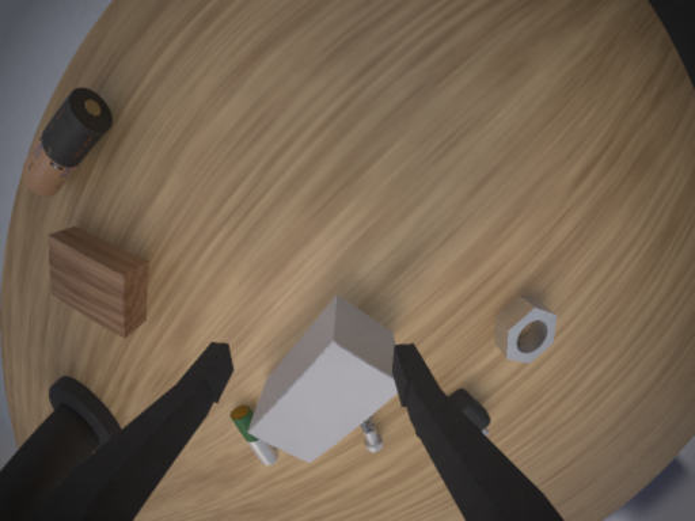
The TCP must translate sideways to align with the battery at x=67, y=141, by 13 cm left.
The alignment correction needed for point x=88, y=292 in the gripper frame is 13 cm left and 1 cm up.
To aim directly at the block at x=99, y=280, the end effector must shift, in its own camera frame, up.
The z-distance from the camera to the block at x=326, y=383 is 11 cm.
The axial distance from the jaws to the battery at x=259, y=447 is 4 cm.
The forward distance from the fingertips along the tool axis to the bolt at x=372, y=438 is 4 cm.
